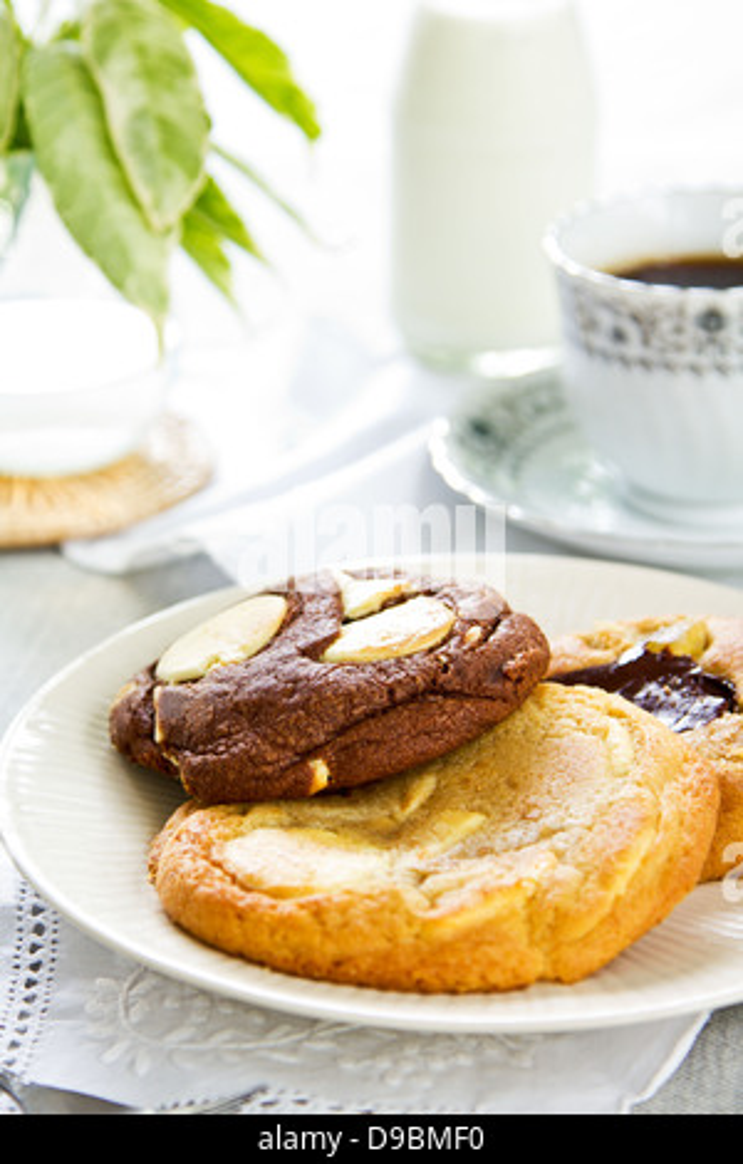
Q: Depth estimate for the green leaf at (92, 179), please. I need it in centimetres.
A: 54.3
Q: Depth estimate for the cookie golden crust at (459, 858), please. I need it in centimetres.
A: 41.9
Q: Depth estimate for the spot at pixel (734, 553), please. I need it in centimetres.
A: 54.6
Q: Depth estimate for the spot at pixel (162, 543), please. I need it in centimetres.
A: 57.8
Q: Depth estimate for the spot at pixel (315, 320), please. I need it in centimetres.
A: 71.2
